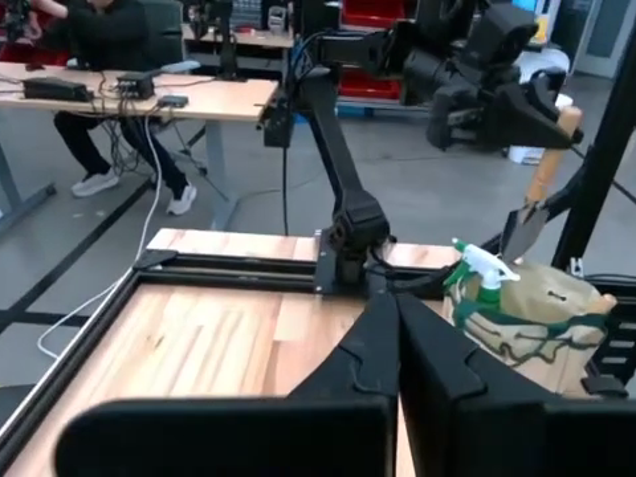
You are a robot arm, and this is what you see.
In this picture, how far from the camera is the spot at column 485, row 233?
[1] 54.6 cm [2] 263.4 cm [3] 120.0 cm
2
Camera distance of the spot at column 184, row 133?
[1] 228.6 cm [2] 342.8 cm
2
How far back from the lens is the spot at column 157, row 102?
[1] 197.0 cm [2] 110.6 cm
1
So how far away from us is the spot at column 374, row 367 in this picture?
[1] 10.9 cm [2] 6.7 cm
2
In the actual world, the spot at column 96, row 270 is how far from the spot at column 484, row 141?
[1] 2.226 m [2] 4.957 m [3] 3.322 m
1
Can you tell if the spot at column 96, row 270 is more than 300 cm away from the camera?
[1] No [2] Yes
1
